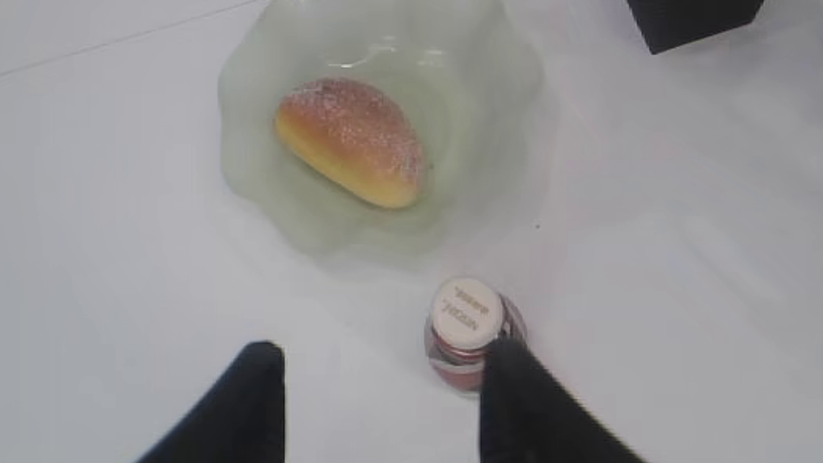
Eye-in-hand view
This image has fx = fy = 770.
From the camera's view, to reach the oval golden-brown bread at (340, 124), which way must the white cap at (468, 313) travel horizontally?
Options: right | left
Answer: left
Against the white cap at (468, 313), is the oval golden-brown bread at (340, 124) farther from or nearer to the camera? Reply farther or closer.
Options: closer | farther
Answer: farther
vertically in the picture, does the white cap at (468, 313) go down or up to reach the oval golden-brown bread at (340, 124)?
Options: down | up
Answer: up
